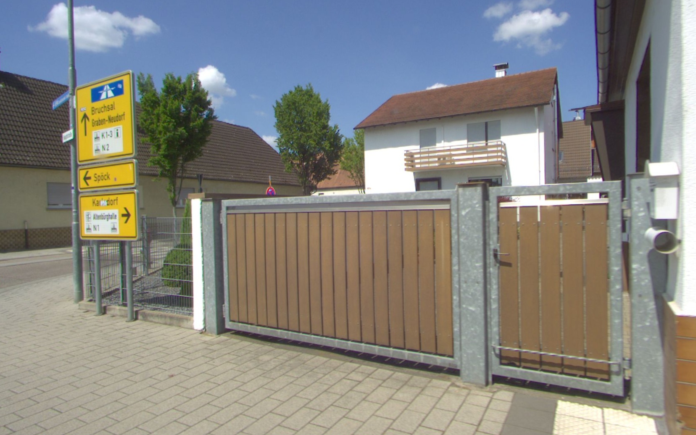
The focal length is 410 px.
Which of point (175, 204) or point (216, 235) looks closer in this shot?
point (216, 235)

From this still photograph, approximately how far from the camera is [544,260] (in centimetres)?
321

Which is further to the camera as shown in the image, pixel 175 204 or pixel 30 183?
pixel 175 204

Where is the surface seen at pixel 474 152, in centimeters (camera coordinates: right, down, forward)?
(677, -332, 2188)

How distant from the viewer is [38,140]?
21094 mm

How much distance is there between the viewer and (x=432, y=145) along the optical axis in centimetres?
2318

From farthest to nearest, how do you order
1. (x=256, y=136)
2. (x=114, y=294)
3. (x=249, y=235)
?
(x=256, y=136) → (x=114, y=294) → (x=249, y=235)

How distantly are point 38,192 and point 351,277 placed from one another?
72.6 ft

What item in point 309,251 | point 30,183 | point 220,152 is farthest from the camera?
point 220,152

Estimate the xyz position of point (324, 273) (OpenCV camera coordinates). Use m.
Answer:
(-0.24, 0.56, 4.27)

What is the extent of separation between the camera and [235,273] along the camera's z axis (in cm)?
498

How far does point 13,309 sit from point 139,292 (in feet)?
5.81

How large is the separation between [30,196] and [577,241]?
23910 mm

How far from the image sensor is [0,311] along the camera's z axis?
21.4 feet

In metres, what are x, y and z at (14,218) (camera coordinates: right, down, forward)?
(-15.37, 0.07, 19.35)

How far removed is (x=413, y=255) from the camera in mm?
3757

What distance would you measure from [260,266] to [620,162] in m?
6.17

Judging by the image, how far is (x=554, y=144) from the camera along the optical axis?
25685mm

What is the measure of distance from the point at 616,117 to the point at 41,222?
23731 mm

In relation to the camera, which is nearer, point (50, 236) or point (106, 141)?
point (106, 141)

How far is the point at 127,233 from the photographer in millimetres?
5668

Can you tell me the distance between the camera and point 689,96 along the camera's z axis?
7.36 feet

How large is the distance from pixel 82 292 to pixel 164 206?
2036 cm
